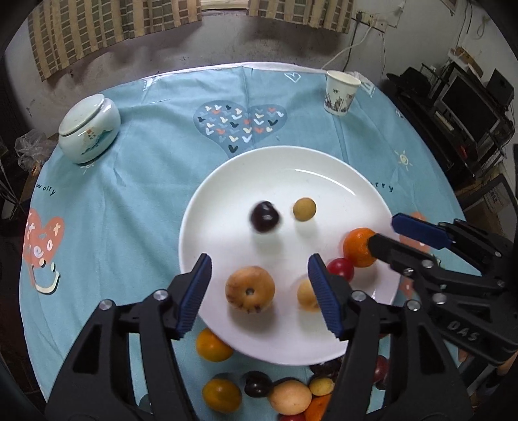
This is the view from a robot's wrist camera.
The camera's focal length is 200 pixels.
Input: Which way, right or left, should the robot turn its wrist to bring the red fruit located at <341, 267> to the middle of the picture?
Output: right
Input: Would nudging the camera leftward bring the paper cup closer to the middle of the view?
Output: no
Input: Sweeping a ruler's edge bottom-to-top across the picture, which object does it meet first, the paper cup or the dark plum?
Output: the dark plum
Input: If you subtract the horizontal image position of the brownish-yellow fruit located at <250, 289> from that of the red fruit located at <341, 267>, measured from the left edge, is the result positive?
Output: yes
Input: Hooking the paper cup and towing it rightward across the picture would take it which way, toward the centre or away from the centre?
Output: away from the centre
